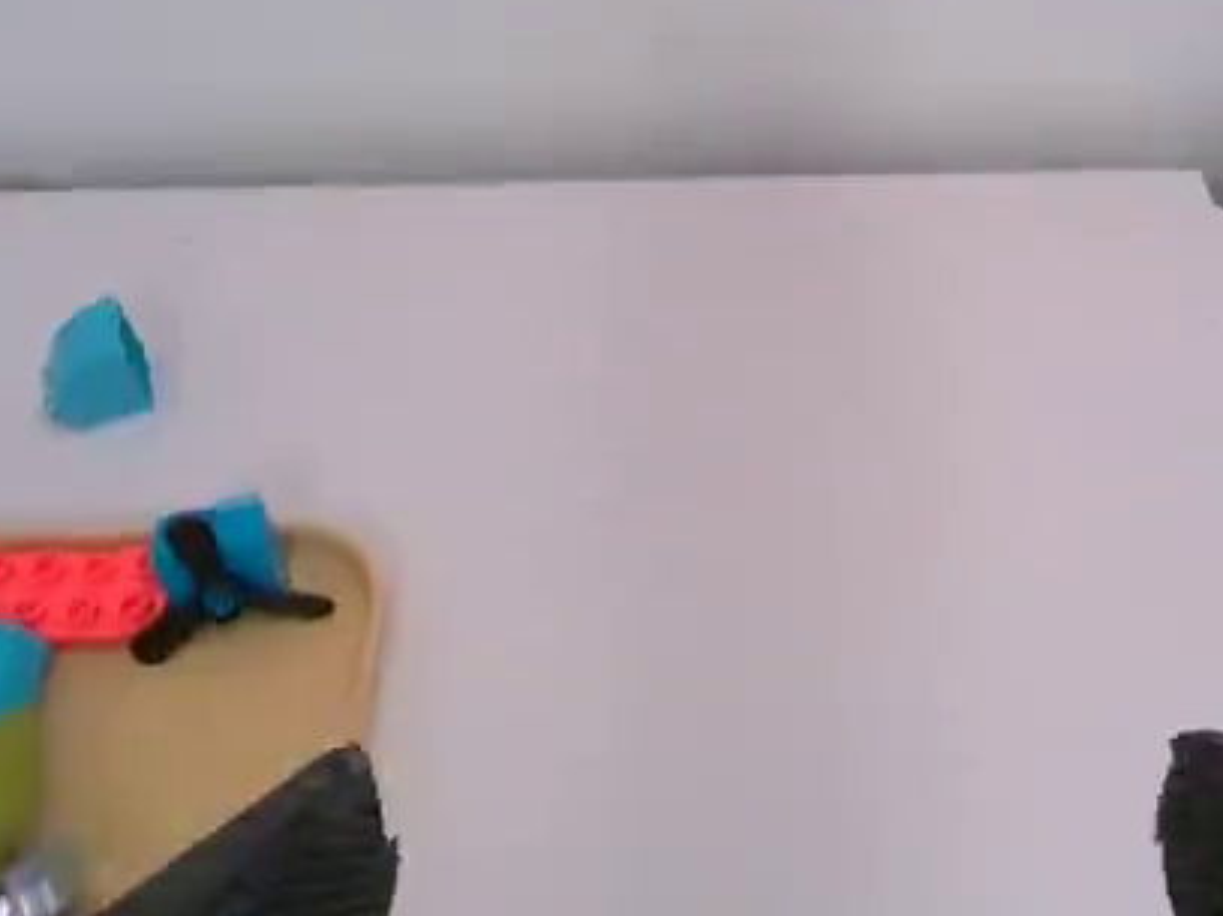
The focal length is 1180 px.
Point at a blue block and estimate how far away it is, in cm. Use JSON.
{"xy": [94, 373], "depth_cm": 40.9}
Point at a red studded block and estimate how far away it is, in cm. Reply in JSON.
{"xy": [73, 593], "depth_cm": 35.5}
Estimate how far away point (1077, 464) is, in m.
0.41
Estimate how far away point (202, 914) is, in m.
0.07
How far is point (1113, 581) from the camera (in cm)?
38.2
